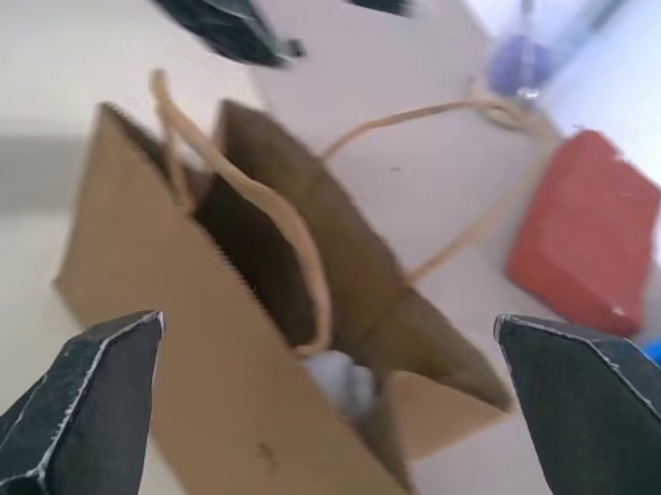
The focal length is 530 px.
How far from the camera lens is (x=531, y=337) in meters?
0.093

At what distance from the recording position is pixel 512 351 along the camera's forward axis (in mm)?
100

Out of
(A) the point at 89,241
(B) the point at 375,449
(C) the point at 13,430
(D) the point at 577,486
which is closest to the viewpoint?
(C) the point at 13,430

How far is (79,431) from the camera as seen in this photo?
60mm

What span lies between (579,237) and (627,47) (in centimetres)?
48.3

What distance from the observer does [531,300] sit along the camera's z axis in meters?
0.486

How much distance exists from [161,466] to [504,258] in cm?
36.2

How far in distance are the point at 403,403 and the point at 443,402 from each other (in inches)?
0.60

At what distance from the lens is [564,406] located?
0.082 meters

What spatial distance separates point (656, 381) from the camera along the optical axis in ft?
0.228

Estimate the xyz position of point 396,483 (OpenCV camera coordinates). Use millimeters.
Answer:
(21, 75, 165)

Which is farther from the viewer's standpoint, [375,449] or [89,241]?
[89,241]

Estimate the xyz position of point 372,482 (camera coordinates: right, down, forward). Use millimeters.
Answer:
(14, 78, 172)

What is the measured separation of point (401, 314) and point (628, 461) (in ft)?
0.562

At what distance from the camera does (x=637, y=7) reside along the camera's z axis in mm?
805

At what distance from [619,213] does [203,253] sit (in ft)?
1.603

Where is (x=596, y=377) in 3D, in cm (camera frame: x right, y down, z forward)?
(3.7, 1.8, 7.5)

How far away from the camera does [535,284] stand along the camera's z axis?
470 millimetres

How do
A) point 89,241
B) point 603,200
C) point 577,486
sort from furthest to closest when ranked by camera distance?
point 603,200, point 89,241, point 577,486

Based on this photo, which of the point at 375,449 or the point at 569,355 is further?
the point at 375,449

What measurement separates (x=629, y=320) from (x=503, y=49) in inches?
13.26

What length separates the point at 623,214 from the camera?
1.793 feet

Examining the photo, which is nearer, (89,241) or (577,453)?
(577,453)
